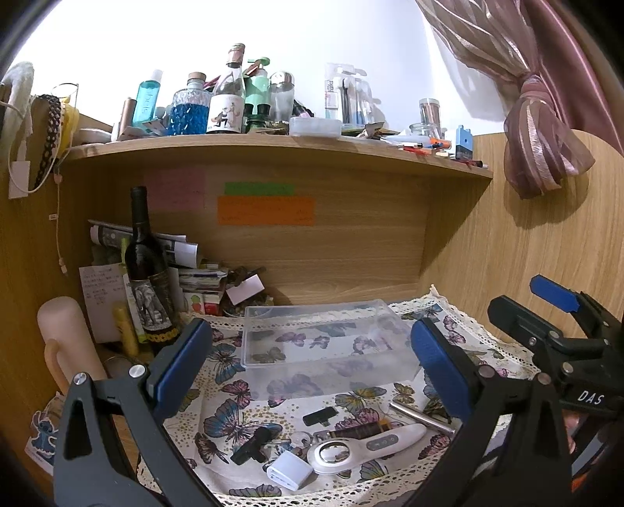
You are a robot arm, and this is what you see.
Is it the point at column 418, row 170 or the point at column 263, row 266 that's closer to the camera? the point at column 418, row 170
farther from camera: the point at column 223, row 180 or the point at column 321, row 269? the point at column 321, row 269
Where along the depth axis is the point at column 160, row 111, counting from the camera, in centimeters? approximately 33.4 cm
How far does the point at column 313, row 419 lie from the point of view of this shot, in centimeters? approximately 25.5 cm
Distance, the point at column 321, row 269 to the point at column 223, row 180, in centimeters? approximately 30.0 cm
